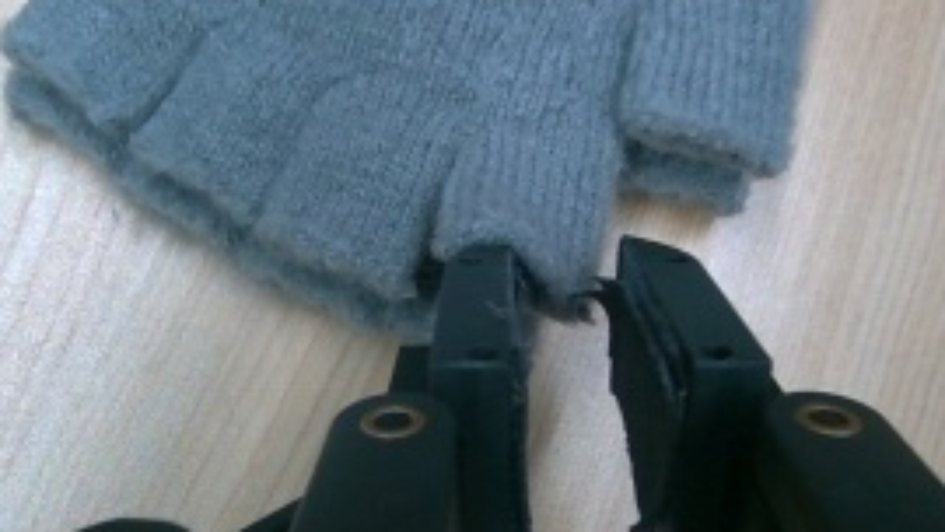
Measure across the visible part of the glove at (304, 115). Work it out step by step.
Real size ~ 12.5 cm
Endpoints: (22, 115), (789, 115)
Apparent size = 789 - 22 = 767 px
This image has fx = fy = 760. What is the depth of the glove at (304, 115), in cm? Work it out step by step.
Distance from the camera = focal length * real size / apparent size = 760 * 12.5 / 767 = 12.4 cm
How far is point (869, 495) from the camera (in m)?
0.06
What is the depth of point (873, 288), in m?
0.14
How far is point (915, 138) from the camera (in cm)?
14.8
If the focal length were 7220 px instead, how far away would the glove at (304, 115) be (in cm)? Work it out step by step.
Distance from the camera = focal length * real size / apparent size = 7220 * 12.5 / 767 = 117.7 cm
